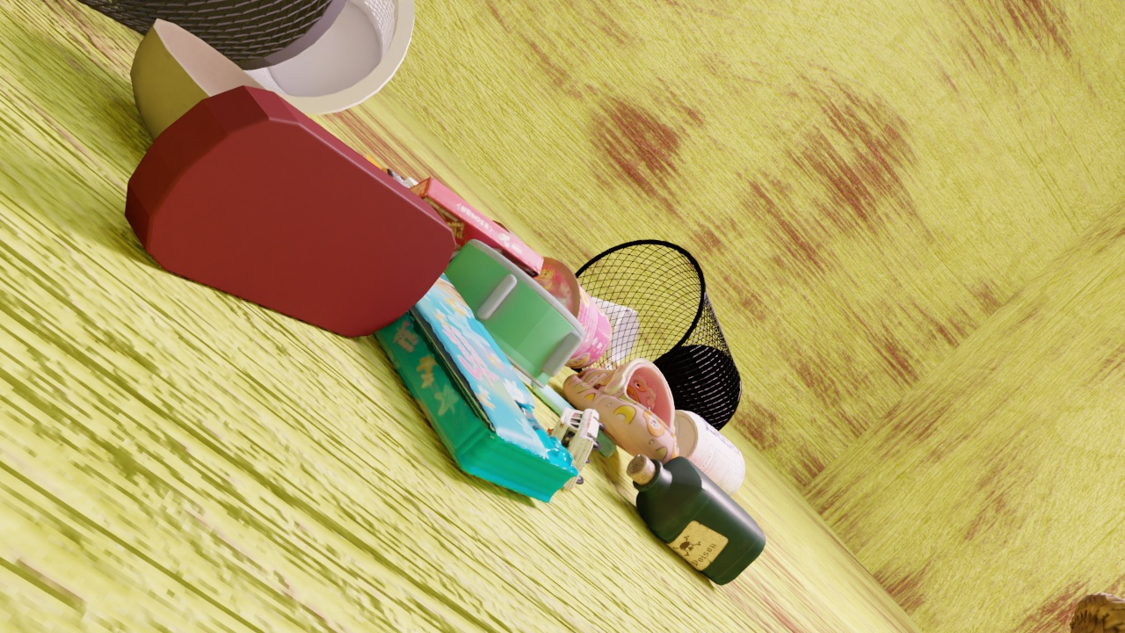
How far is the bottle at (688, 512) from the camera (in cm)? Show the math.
Edges: (630, 460), (748, 566)
Actual size: about 13.0 cm
Apparent size = sqrt((748 - 630)^2 + (566 - 460)^2) = 159 px
Focal length: about 810 px
Distance from the camera = focal length * actual size / apparent size = 810 * 13.0 / 159 = 66.2 cm
